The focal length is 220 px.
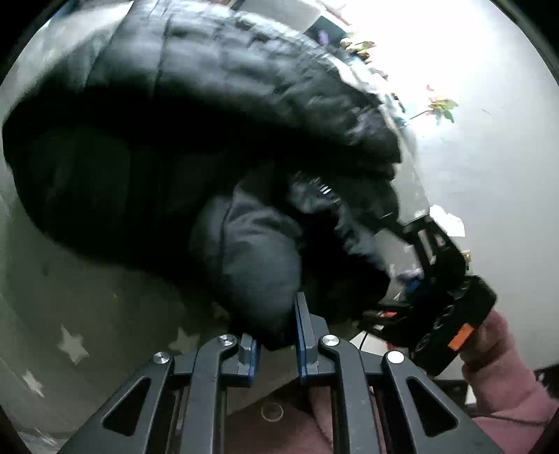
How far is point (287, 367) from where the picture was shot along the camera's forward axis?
8.32 inches

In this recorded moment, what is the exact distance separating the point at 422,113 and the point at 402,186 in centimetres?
114.9

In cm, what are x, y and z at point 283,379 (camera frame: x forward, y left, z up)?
(20.5, -0.4, -16.6)

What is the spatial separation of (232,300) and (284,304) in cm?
2.5

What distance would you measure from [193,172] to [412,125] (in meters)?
1.680

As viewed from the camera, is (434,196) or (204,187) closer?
(204,187)

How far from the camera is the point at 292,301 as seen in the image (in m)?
0.101

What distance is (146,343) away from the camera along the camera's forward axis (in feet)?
0.447

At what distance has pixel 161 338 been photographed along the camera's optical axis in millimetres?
146

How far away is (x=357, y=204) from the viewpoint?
0.583 ft

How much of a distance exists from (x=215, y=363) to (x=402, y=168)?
70.2 centimetres

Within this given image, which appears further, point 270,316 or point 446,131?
point 446,131

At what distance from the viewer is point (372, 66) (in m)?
1.206

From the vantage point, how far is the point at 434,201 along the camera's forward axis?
1160 mm

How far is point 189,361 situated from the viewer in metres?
0.064

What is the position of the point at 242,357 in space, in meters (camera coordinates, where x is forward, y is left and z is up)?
(0.072, 0.014, -0.047)

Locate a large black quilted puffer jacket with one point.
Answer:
(216, 115)

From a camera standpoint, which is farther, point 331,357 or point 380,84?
point 380,84
